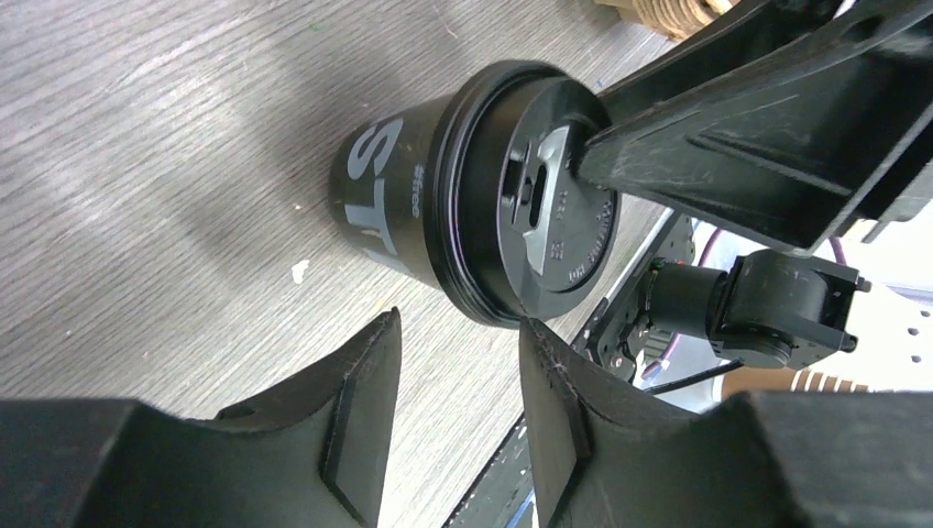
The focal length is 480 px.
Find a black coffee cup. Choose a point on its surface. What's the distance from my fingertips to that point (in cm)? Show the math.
Where the fingertips would meet: at (458, 324), depth ≈ 14.9 cm
Black coffee cup: at (464, 208), depth ≈ 13.5 cm
Ahead = object depth - fingertip depth = 13.5 - 14.9 = -1.4 cm
Right of the fingertips ≈ 0.2 cm
Down from the fingertips ≈ -3.4 cm
Straight-line distance = √(ahead² + right² + down²) = √((-1.4)² + 0.2² + (-3.4)²) = 3.7 cm
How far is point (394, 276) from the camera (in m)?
0.241
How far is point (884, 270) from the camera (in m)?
0.634
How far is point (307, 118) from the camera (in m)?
0.197
